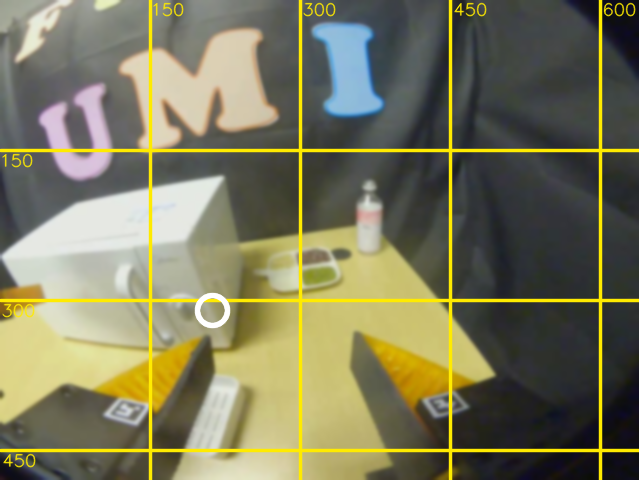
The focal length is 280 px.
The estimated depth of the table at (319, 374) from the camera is 14.0 inches.
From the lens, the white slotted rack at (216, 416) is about 10.8 inches away.
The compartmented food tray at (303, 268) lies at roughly 23.4 inches from the camera.
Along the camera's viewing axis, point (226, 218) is 19.6 inches out.
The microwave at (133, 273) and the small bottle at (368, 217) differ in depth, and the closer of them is the microwave.
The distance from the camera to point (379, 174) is 27.5 inches.
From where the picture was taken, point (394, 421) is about 3.1 inches away.
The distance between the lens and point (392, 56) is 20.7 inches.
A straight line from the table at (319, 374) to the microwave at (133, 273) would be 12.0 inches long.
